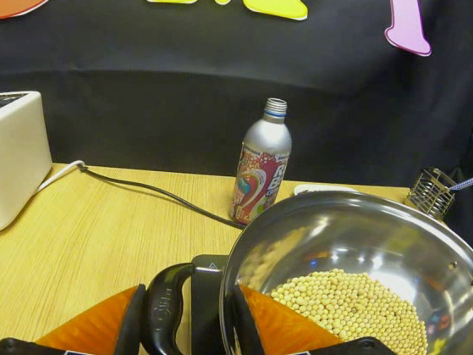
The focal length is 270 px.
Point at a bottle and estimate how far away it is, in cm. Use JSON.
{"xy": [268, 143], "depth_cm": 28.4}
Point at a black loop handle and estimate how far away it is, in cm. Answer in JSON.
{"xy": [162, 302], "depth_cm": 12.7}
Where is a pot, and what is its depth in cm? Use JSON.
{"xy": [354, 232], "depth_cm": 21.9}
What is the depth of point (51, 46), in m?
0.417
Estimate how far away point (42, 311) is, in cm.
19.5
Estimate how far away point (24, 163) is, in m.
0.323
